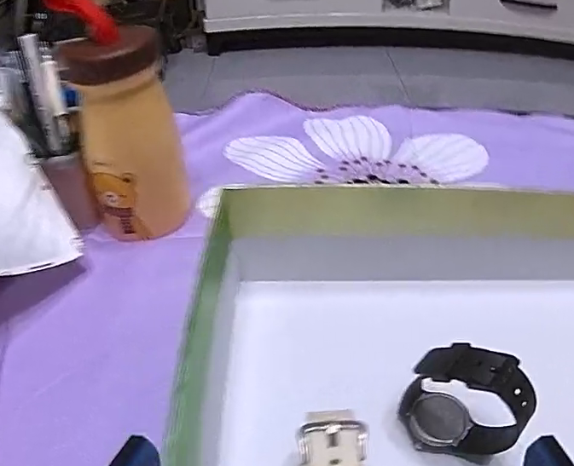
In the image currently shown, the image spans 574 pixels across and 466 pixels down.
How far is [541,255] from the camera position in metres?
0.300

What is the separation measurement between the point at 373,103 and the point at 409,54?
17.32 inches

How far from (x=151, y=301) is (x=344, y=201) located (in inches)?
5.35

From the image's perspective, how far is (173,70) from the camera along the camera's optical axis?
1748mm

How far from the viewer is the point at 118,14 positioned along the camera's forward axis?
1.658 meters

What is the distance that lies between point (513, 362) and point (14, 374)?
276 millimetres

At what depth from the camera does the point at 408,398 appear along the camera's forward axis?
0.791ft

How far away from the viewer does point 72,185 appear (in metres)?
0.354

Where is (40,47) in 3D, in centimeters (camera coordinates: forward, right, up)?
(35.4, -19.0, 14.6)

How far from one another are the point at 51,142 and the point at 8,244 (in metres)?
0.086

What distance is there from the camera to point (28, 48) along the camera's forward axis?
0.346 meters

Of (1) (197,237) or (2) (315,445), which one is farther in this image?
(1) (197,237)

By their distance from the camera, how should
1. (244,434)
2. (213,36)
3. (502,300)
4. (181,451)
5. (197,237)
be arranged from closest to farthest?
(181,451), (244,434), (502,300), (197,237), (213,36)

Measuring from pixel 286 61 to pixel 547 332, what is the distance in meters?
1.592

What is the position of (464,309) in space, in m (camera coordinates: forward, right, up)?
(0.301, 0.107, -0.045)

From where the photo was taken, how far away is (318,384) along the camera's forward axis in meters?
0.268

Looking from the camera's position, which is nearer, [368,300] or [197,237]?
[368,300]

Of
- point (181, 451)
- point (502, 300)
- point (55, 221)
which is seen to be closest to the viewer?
point (181, 451)

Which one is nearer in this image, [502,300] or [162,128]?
[502,300]

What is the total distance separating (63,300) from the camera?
1.067ft

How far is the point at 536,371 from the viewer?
263 millimetres

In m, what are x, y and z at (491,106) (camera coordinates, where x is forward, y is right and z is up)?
(1.460, 0.601, 0.396)

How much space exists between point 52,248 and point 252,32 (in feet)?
5.311
